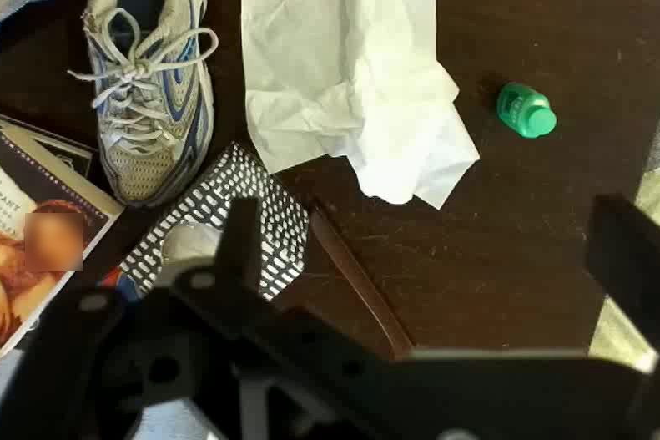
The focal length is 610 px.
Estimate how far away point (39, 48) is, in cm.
60.0
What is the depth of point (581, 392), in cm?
8.7
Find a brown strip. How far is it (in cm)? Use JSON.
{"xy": [362, 285], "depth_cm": 64.4}
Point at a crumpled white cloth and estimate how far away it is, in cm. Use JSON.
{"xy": [350, 80], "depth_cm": 56.3}
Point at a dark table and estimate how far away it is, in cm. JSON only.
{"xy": [509, 248], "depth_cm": 63.2}
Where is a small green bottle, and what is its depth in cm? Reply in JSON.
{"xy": [525, 110], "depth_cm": 51.3}
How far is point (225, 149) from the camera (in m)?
0.61
